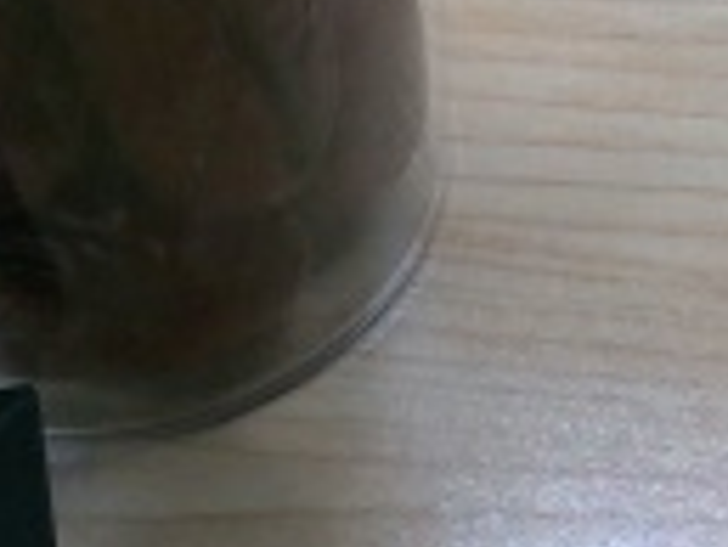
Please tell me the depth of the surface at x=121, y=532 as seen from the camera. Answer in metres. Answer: 0.144
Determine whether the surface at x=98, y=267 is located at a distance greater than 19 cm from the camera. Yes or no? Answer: no
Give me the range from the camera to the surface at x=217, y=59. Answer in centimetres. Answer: 11.2
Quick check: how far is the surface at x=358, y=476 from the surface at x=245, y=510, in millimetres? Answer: 14
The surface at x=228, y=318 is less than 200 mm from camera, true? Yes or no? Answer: yes
